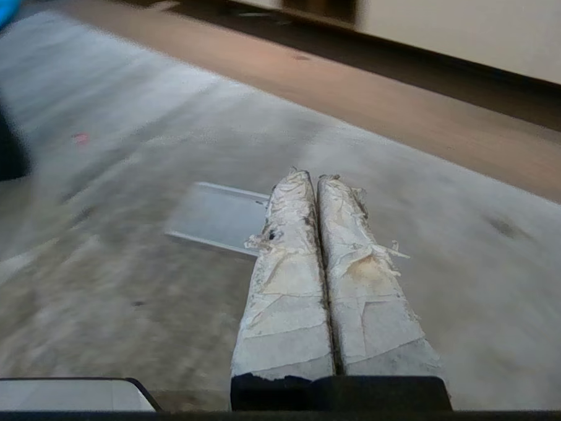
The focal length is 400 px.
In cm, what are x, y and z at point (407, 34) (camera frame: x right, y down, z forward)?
(42.8, -59.3, 133.7)

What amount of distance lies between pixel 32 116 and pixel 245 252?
99.3cm

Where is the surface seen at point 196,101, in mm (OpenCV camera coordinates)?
(-292, -378, 1379)

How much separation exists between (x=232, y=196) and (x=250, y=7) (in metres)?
1.17

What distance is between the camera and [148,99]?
1.41 metres

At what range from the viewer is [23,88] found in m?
1.51

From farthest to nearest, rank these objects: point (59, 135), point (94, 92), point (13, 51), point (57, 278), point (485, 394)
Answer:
point (13, 51)
point (94, 92)
point (59, 135)
point (57, 278)
point (485, 394)

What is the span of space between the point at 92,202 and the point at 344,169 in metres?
0.69

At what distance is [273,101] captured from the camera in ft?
4.46

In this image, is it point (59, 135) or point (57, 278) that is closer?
point (57, 278)

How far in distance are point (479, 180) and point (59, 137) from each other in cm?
127.8

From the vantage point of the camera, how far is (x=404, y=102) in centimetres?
133.0

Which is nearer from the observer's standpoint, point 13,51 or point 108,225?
point 108,225

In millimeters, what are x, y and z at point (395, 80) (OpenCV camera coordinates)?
(409, -466, 1422)

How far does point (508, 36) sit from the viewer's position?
115.6 cm

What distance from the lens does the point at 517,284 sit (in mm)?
850

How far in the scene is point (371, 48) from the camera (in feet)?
5.22

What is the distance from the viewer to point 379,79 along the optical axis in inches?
56.45

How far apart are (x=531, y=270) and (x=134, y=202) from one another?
976 mm

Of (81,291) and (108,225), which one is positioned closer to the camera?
(81,291)

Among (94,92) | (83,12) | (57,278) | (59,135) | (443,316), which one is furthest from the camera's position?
(83,12)

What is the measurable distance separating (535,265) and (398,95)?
72.0 centimetres

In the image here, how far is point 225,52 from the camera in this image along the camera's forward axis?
1616mm
